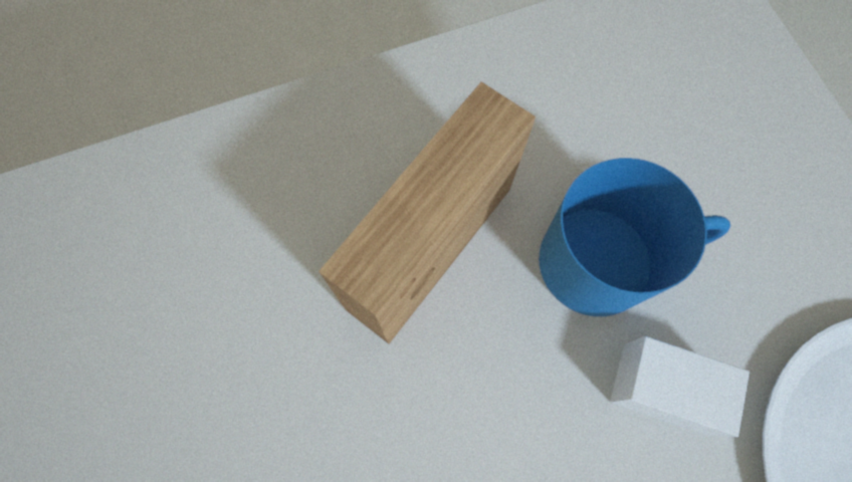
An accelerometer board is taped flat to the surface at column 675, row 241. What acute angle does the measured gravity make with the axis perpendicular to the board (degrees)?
Approx. 88°
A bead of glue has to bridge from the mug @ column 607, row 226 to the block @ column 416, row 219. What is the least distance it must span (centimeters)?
Approx. 4.4 cm
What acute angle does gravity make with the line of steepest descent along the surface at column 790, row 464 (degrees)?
Approx. 90°
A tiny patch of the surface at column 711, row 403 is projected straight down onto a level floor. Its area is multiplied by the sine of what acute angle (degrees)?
Approx. 90°
